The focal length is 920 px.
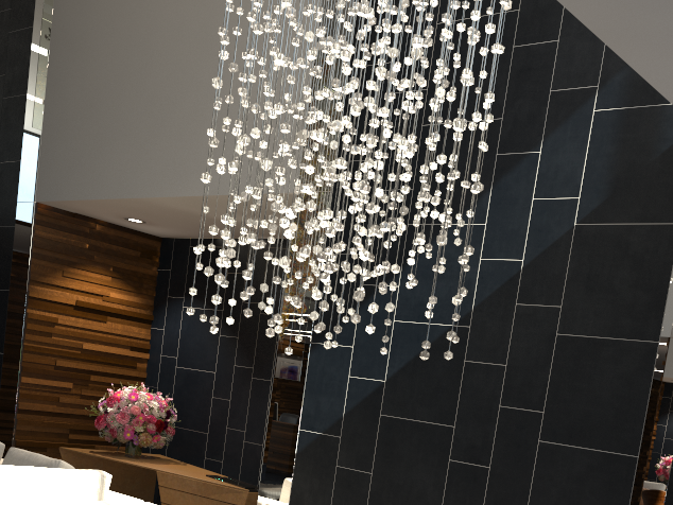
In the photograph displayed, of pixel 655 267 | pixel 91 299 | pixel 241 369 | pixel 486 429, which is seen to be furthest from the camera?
pixel 91 299

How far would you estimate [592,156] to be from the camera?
4864 mm

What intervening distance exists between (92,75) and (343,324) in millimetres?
3546

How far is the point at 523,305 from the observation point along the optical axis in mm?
4938

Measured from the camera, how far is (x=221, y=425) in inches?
328

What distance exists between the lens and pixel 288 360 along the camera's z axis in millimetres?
6062

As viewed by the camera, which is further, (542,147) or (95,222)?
(95,222)

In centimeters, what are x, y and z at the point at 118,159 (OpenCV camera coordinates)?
(-168, -66, 775)

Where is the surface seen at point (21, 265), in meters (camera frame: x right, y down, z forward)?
(-2.73, 0.15, 8.52)

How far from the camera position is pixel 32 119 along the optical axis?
8.74 metres

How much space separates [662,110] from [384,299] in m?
1.85

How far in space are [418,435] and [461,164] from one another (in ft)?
5.00

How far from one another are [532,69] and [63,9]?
481cm

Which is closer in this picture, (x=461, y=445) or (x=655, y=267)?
(x=655, y=267)

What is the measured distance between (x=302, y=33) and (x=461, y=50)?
1.38 m

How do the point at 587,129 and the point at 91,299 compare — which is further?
the point at 91,299

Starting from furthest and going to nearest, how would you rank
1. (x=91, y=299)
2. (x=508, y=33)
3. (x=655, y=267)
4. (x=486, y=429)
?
(x=91, y=299) → (x=508, y=33) → (x=486, y=429) → (x=655, y=267)

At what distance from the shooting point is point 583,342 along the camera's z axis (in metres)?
4.64

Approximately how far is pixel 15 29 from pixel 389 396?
5.51 metres

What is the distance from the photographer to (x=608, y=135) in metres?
4.83

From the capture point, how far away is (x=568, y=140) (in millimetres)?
4985

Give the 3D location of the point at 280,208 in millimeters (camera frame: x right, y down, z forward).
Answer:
(-255, -189, 4528)

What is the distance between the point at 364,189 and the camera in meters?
3.83
